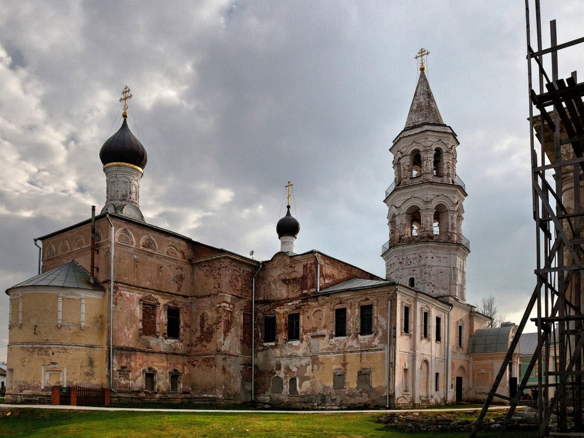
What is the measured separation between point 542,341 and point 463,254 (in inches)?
808

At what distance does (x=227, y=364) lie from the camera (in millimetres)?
26970

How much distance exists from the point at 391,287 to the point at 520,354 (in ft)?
52.3

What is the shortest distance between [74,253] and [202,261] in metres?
6.02

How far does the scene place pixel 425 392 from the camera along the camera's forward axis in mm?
26220

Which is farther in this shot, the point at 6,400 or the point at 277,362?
the point at 277,362

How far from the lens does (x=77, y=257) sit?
26.8 m

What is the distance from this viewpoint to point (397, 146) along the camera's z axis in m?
32.2

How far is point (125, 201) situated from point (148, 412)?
46.6ft

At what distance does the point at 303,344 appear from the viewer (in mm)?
27160

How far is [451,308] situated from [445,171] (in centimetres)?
713

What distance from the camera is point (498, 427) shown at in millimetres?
13486

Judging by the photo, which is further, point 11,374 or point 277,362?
point 277,362

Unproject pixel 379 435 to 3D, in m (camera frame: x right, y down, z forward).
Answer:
(2.04, 5.04, 13.62)

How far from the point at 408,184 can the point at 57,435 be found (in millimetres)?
22107

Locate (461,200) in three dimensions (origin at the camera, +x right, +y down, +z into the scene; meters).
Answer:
(9.02, -0.98, 31.23)

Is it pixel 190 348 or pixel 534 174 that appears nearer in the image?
pixel 534 174

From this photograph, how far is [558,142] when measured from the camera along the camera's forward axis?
11.4 m

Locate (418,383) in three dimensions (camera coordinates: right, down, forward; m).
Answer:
(5.48, 7.16, 25.41)

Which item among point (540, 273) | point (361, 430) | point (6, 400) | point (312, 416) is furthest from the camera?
point (6, 400)

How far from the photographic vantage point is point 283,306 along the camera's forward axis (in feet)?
93.1

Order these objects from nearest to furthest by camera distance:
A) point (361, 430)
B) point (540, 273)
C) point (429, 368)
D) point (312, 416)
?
point (540, 273)
point (361, 430)
point (312, 416)
point (429, 368)

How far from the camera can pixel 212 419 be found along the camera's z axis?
16.4 metres
